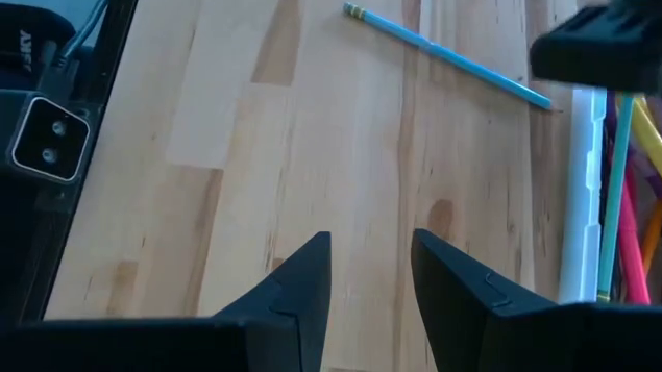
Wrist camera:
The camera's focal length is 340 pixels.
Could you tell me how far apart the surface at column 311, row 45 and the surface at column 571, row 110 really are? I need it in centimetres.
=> Around 20.6 cm.
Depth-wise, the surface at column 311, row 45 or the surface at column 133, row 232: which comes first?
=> The surface at column 133, row 232.
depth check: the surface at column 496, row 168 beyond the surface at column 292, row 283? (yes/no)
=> Yes.
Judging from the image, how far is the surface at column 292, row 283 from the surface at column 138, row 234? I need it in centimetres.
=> Around 19.4 cm.
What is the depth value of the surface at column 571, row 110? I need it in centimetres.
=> Around 25.4 cm.
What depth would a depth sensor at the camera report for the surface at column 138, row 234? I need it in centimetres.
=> Around 22.3 cm.
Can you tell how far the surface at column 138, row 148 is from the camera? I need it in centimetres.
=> Around 23.8 cm.
